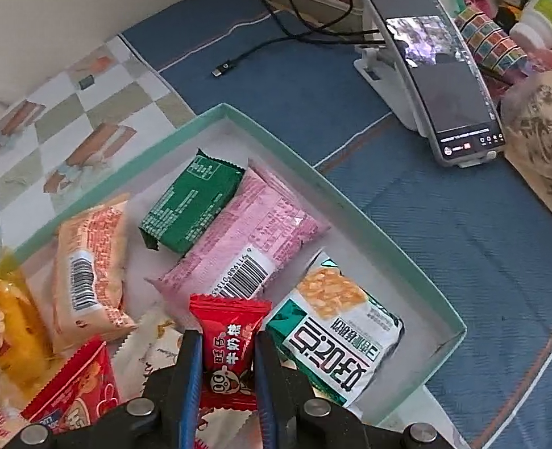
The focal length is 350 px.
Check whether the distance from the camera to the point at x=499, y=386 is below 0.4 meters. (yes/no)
Yes
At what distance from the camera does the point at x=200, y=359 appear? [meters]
Close to 0.103 meters.
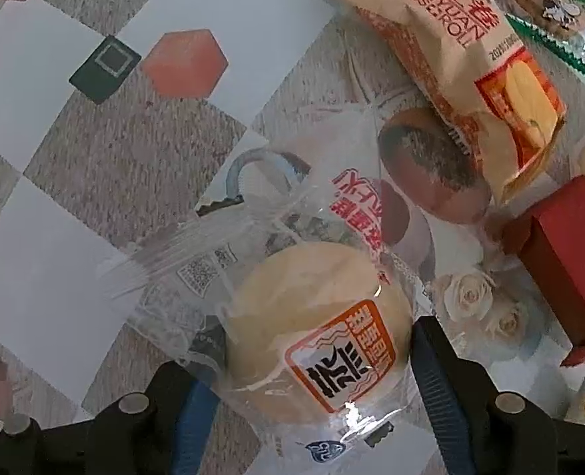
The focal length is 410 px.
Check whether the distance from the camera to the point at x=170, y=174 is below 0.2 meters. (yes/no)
Yes
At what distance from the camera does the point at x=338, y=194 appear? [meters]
Close to 0.102 meters.
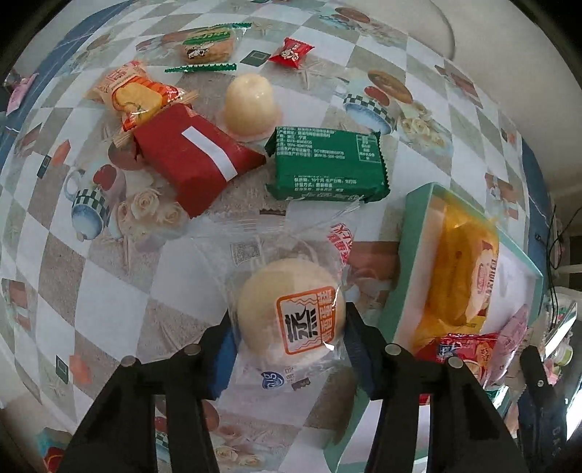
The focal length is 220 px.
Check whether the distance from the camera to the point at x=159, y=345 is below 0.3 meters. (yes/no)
Yes
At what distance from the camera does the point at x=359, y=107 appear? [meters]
Close to 0.156 meters.
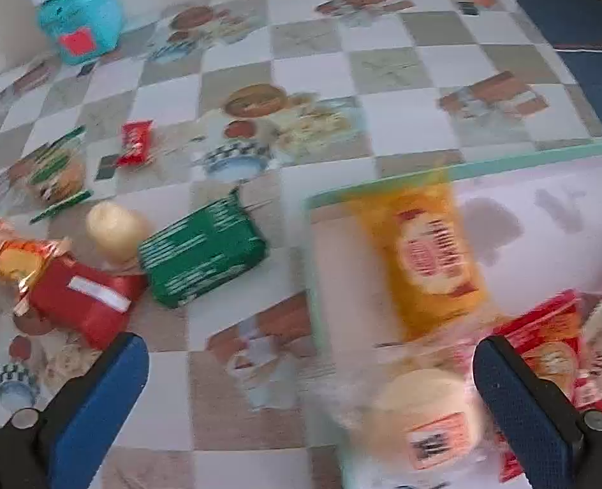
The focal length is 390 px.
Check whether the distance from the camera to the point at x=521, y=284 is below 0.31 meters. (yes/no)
Yes
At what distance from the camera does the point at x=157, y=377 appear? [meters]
Close to 0.221 meters.
